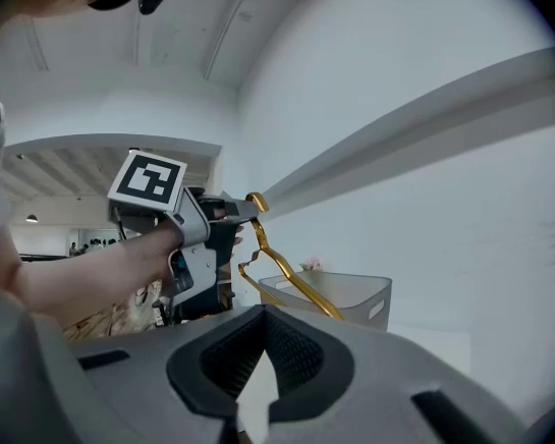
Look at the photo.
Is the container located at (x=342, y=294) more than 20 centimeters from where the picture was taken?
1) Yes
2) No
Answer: 1
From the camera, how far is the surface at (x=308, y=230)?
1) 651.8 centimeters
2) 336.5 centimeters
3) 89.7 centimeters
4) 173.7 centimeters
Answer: 3
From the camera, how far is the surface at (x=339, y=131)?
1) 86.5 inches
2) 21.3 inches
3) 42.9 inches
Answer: 2
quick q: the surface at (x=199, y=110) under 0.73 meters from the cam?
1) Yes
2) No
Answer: 2
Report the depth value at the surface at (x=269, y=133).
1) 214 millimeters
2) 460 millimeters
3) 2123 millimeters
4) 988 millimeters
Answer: 4
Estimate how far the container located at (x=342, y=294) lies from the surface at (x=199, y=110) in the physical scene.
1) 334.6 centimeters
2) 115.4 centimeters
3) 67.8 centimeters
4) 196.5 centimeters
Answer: 4
